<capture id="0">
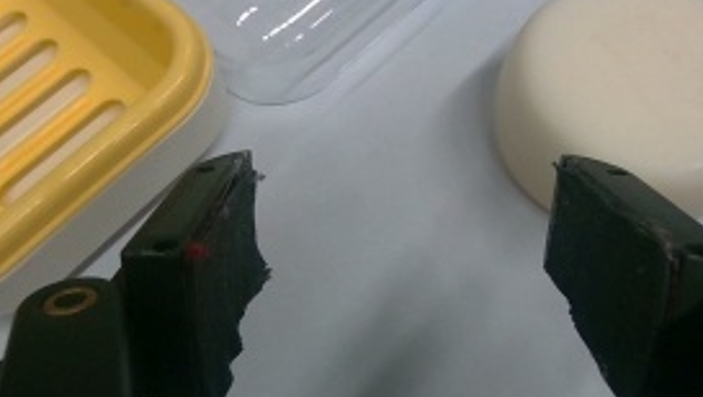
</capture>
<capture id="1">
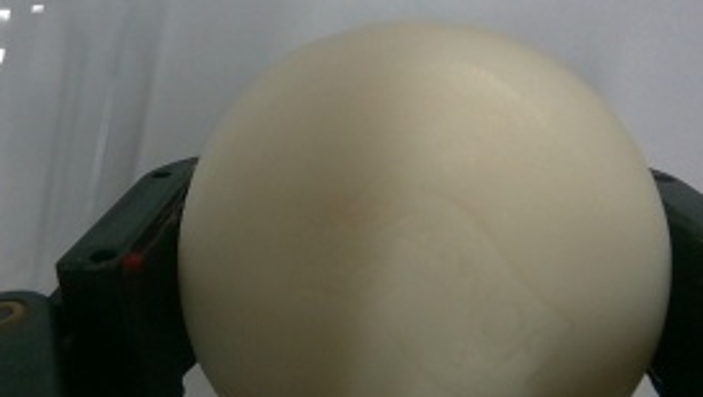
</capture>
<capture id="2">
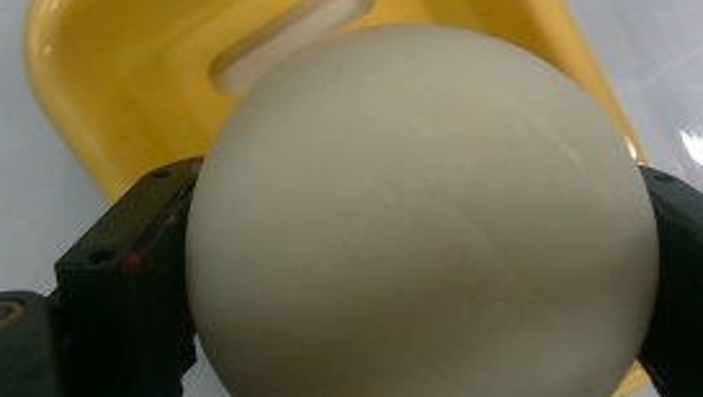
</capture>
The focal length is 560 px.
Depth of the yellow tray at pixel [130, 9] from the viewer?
Approximately 11.0 cm.

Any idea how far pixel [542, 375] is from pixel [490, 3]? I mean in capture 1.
About 7.6 cm.

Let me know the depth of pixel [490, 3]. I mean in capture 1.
The depth is 11.3 cm.

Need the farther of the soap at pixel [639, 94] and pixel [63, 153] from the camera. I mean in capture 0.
It would be pixel [63, 153].

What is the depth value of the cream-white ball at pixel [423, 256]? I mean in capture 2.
Approximately 6.9 cm.

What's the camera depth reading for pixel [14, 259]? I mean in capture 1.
13.0 cm.

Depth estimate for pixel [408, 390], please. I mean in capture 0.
Pixel [408, 390] sits about 14.0 cm away.

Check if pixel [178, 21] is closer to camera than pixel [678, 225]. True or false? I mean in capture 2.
False.

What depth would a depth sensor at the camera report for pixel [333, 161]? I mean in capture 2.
About 6.8 cm from the camera.

